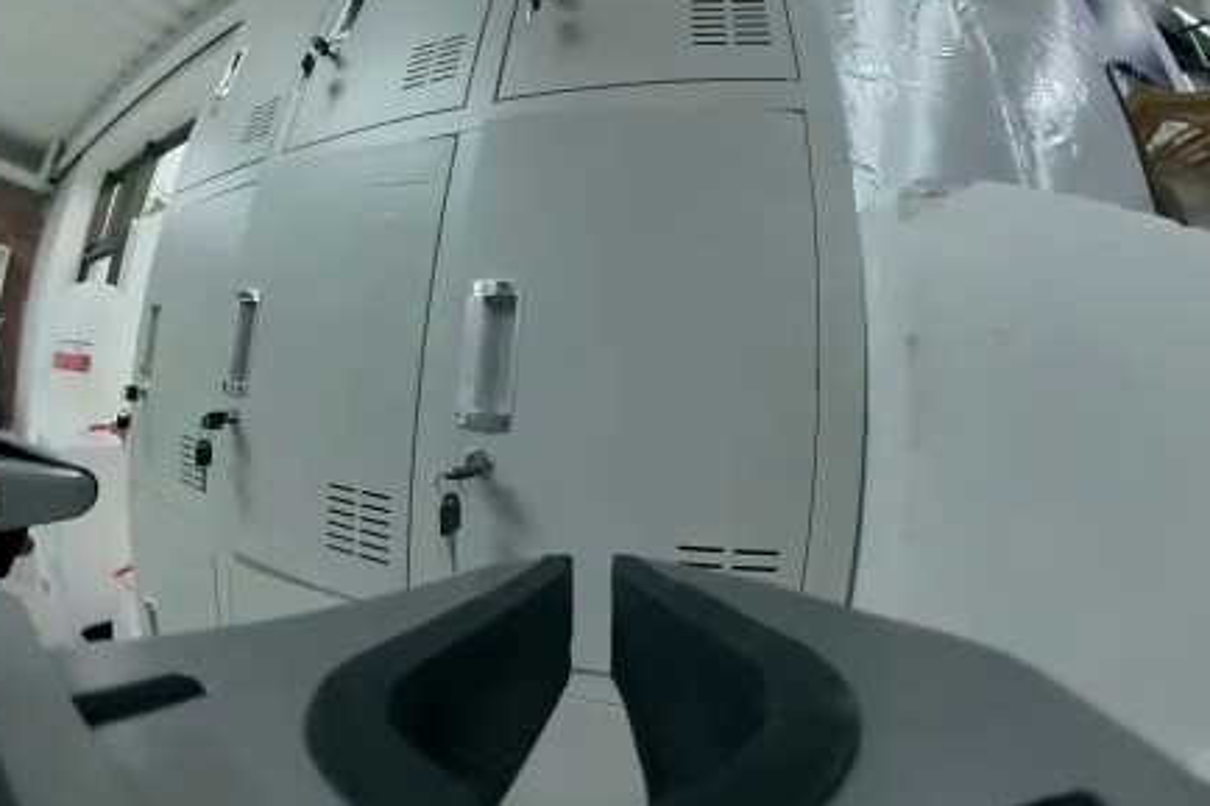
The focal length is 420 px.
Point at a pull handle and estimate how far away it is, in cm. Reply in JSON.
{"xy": [489, 327], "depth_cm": 31.3}
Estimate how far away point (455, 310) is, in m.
0.322
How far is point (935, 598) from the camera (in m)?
0.206
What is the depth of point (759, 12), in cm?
30.0
